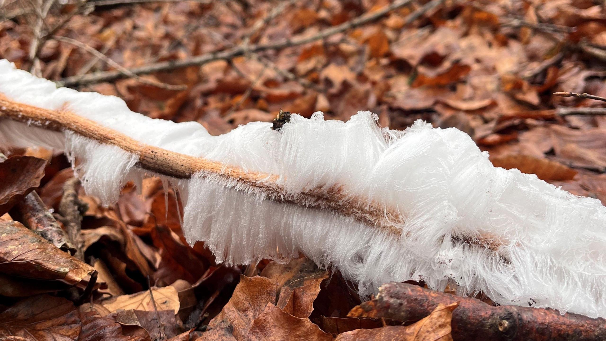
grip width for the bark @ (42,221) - 1.2 cm
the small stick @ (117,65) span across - 0.5 cm
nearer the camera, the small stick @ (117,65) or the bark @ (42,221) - The bark
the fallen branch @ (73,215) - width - 1.2 cm
